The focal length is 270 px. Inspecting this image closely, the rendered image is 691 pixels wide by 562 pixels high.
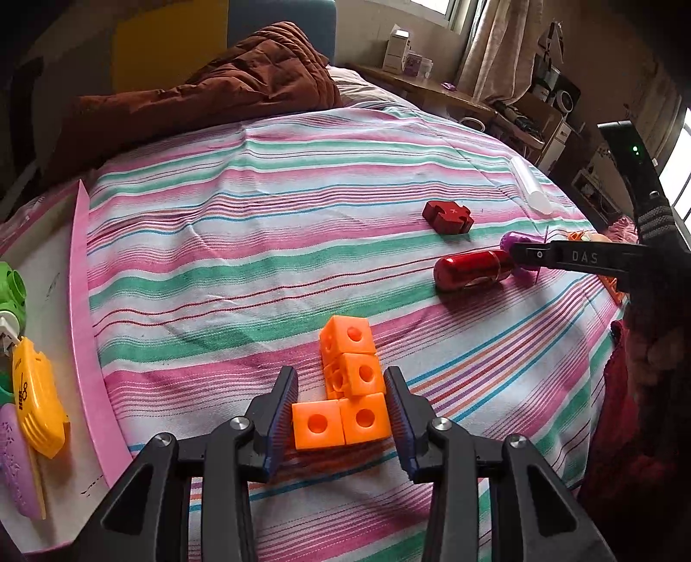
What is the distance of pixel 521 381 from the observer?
0.142 m

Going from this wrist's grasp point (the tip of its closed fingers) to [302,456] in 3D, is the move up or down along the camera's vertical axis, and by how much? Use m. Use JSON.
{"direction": "down", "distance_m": 0.033}

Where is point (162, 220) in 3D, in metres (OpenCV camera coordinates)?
(-0.141, -0.065, 0.169)

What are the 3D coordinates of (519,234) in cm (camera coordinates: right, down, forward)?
(15.5, -5.8, 18.6)

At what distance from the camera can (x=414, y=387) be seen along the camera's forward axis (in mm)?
133

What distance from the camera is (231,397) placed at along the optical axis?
0.112m

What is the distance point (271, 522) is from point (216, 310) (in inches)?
4.50

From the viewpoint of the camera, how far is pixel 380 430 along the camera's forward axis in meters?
0.099

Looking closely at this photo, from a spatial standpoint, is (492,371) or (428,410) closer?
(428,410)

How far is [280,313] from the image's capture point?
146 mm

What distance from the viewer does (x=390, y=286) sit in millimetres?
172

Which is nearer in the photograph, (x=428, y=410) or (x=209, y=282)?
(x=428, y=410)

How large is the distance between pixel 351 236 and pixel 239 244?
0.268 feet

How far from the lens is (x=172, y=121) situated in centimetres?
23.7

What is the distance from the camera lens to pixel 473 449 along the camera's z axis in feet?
0.200

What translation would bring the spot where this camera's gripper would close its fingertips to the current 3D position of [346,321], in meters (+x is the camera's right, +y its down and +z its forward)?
(0.003, -0.026, -0.008)

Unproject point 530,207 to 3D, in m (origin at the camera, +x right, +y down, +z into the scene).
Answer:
(0.280, -0.140, 0.299)

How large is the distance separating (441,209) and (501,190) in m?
0.183

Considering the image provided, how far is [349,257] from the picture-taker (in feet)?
0.595

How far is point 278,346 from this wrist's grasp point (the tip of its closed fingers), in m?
0.034

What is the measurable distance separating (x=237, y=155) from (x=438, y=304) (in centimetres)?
23.8

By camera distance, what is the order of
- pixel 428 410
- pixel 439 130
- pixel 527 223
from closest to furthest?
pixel 428 410 → pixel 527 223 → pixel 439 130

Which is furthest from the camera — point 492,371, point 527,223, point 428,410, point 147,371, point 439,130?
point 439,130

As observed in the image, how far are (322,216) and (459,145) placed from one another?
35.1 centimetres

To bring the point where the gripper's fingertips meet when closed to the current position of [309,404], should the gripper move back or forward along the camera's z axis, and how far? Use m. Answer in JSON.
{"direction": "back", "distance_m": 0.031}

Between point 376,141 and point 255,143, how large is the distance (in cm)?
16.1

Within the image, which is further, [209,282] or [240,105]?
[240,105]
